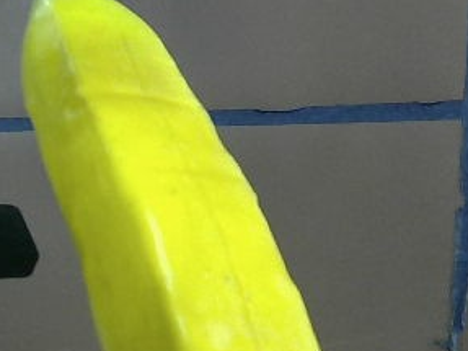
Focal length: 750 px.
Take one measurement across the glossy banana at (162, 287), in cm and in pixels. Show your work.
Real size: about 3.6 cm
Opposite edges: (93, 306), (279, 257)
Size in the image = sqrt((279 - 93)^2 + (306 - 257)^2) = 192 px
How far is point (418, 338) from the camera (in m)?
0.34
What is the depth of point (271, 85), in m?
0.41
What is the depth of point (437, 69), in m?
0.37
